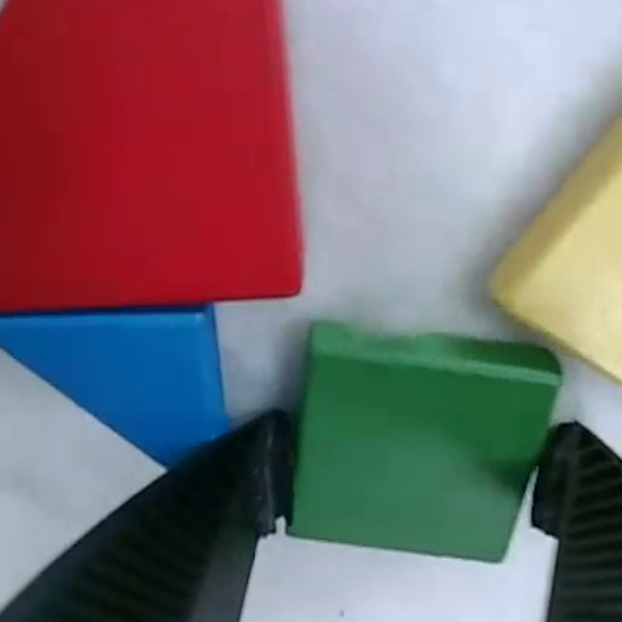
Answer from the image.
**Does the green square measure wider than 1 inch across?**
Yes

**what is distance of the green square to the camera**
4.7 inches

